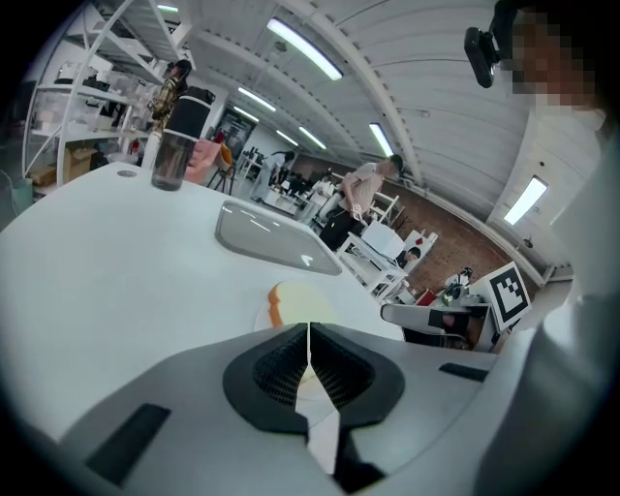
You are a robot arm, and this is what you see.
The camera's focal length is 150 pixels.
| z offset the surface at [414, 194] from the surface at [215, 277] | 3.14 m |
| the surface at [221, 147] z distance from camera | 1.83 m |
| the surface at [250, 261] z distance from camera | 0.26 m |
